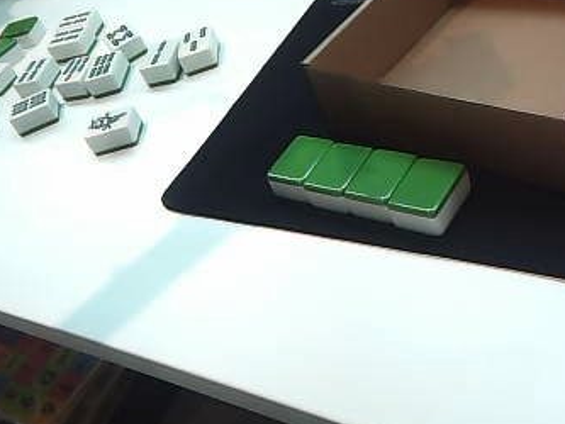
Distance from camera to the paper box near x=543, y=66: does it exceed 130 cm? no
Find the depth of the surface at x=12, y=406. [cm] about 133.6 cm
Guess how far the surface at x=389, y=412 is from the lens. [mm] about 400 mm
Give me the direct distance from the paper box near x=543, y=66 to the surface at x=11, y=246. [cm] about 43.2 cm
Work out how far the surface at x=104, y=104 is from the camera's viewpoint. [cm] about 74.3 cm
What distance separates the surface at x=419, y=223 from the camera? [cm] about 46.4 cm
